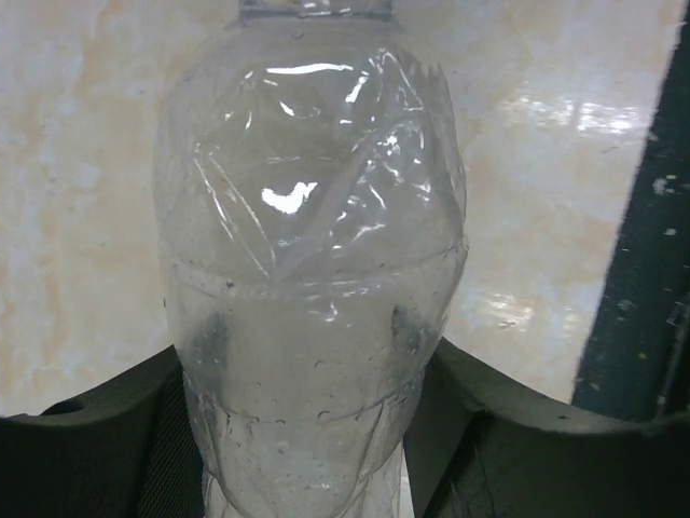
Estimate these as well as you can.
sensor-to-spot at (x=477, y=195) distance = 7.9 inches.
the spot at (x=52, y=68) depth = 9.1 inches.
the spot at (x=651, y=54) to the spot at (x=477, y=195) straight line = 3.3 inches.
